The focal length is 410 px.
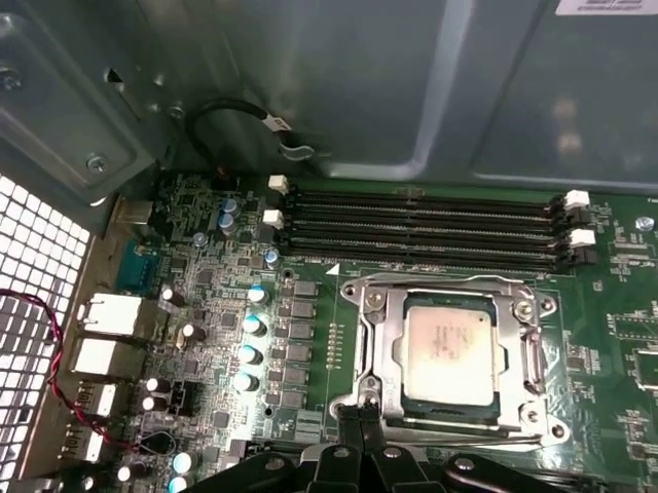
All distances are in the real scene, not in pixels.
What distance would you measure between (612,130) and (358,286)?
129 millimetres

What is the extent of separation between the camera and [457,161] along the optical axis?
20.3cm

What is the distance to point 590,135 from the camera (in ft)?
0.573

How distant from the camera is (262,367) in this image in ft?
0.633

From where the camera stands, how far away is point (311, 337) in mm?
192

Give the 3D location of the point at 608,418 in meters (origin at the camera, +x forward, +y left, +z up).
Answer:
(0.175, -0.122, -0.072)

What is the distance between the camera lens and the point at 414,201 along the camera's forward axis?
212 millimetres

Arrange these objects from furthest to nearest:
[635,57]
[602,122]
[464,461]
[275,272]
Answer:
[275,272] > [602,122] > [635,57] > [464,461]

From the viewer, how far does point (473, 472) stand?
3.84 inches

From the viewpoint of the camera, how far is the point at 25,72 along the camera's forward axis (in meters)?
0.119

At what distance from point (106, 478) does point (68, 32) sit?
17.5 cm

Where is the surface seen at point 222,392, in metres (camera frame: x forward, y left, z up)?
(0.190, 0.049, -0.066)

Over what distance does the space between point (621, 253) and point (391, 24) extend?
0.160 m

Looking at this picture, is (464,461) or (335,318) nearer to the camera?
(464,461)

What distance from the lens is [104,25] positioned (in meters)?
0.137

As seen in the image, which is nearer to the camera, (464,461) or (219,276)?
(464,461)

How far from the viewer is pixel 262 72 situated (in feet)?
0.538

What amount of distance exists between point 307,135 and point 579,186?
0.142 metres

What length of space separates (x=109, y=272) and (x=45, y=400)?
6.0 cm

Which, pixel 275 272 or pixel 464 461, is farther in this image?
pixel 275 272

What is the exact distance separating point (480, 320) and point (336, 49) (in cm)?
13.0

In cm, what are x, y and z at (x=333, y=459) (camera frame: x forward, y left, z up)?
(10.2, -0.2, -5.2)

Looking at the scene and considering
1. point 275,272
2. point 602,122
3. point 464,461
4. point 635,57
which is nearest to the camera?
point 464,461
